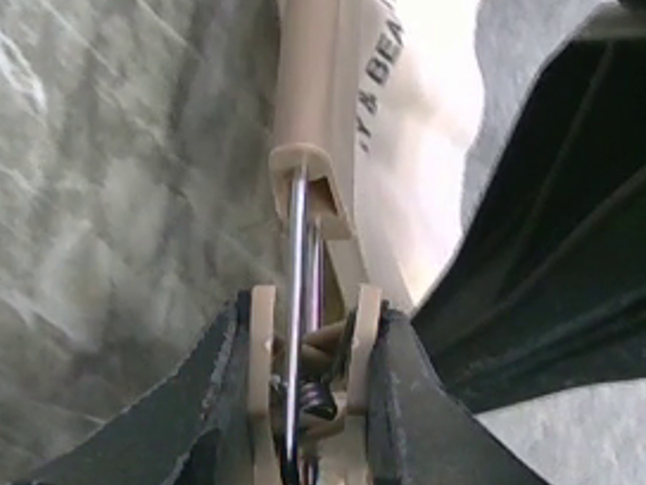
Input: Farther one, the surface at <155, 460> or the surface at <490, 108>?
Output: The farther one is the surface at <490, 108>.
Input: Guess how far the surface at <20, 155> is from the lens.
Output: Estimated at 179 millimetres.
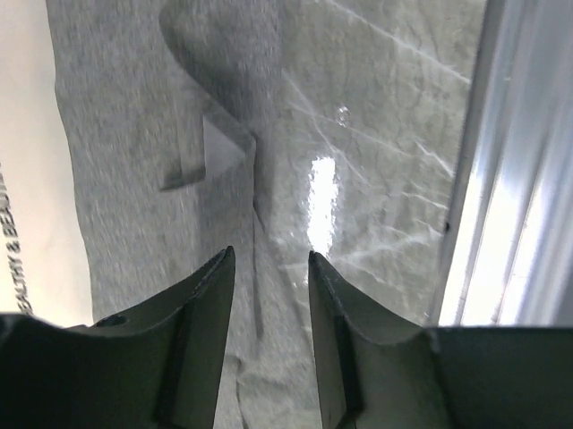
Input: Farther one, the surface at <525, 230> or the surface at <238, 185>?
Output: The farther one is the surface at <525, 230>.
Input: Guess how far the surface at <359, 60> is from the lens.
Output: Estimated at 186 millimetres.
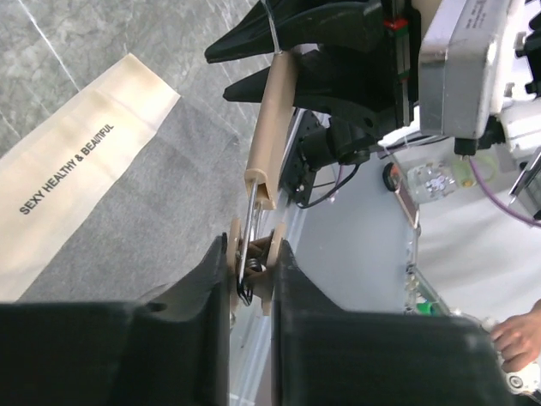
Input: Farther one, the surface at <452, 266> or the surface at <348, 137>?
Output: The farther one is the surface at <452, 266>.
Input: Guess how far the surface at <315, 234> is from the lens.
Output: Estimated at 592 millimetres.
